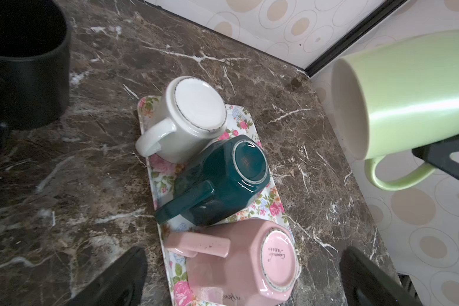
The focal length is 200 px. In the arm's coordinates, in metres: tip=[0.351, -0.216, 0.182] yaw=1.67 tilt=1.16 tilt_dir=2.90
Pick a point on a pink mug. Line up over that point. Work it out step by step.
Pink mug: at (242, 263)
Spot straight below the gripper: (141, 275)
Offset right in the image ≈ 0.054 m
Offset up in the image ≈ 0.006 m
Image right, in the arm's axes = (cos(yaw), sin(yaw)) = (cos(1.67), sin(1.67)) = (-0.099, 0.995)
Image up, in the arm's axes = (-sin(yaw), cos(yaw)) = (-0.995, -0.099)
Move = offset right * image right + offset up * image up = 0.054 * (-0.099, 0.995) + 0.006 * (-0.995, -0.099) = (-0.011, 0.053) m
New position = tip + move = (0.351, -0.216) + (-0.011, 0.053) = (0.340, -0.163) m
Distance to move = sqrt((-0.011)^2 + 0.053^2) = 0.054 m
Lined up before moving (within 0.02 m)? 0.054 >= 0.02, so no
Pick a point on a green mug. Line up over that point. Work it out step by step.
Green mug: at (417, 91)
Spot straight below the gripper: (141, 275)
Offset right in the image ≈ 0.087 m
Offset up in the image ≈ 0.093 m
Image right, in the arm's axes = (cos(yaw), sin(yaw)) = (cos(1.67), sin(1.67)) = (-0.099, 0.995)
Image up, in the arm's axes = (-sin(yaw), cos(yaw)) = (-0.995, -0.099)
Move = offset right * image right + offset up * image up = 0.087 * (-0.099, 0.995) + 0.093 * (-0.995, -0.099) = (-0.101, 0.077) m
New position = tip + move = (0.351, -0.216) + (-0.101, 0.077) = (0.250, -0.139) m
Distance to move = sqrt((-0.101)^2 + 0.077^2) = 0.127 m
Lined up before moving (within 0.02 m)? 0.127 >= 0.02, so no
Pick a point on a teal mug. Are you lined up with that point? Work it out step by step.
Teal mug: at (224, 178)
Spot straight below the gripper: (141, 275)
Offset right in the image ≈ 0.029 m
Offset up in the image ≈ 0.071 m
Image right, in the arm's axes = (cos(yaw), sin(yaw)) = (cos(1.67), sin(1.67)) = (-0.099, 0.995)
Image up, in the arm's axes = (-sin(yaw), cos(yaw)) = (-0.995, -0.099)
Move = offset right * image right + offset up * image up = 0.029 * (-0.099, 0.995) + 0.071 * (-0.995, -0.099) = (-0.074, 0.022) m
New position = tip + move = (0.351, -0.216) + (-0.074, 0.022) = (0.277, -0.194) m
Distance to move = sqrt((-0.074)^2 + 0.022^2) = 0.077 m
Lined up (within 0.02 m)? 0.077 >= 0.02, so no
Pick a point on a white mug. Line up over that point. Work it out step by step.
White mug: at (189, 118)
Spot straight below the gripper: (141, 275)
Offset right in the image ≈ -0.008 m (measured parallel to the ground, though from here the point appears right of the landing spot)
Offset up in the image ≈ 0.135 m
Image right, in the arm's axes = (cos(yaw), sin(yaw)) = (cos(1.67), sin(1.67)) = (-0.099, 0.995)
Image up, in the arm's axes = (-sin(yaw), cos(yaw)) = (-0.995, -0.099)
Move = offset right * image right + offset up * image up = -0.008 * (-0.099, 0.995) + 0.135 * (-0.995, -0.099) = (-0.134, -0.021) m
New position = tip + move = (0.351, -0.216) + (-0.134, -0.021) = (0.217, -0.237) m
Distance to move = sqrt((-0.134)^2 + (-0.021)^2) = 0.136 m
Lined up before moving (within 0.02 m)? 0.136 >= 0.02, so no
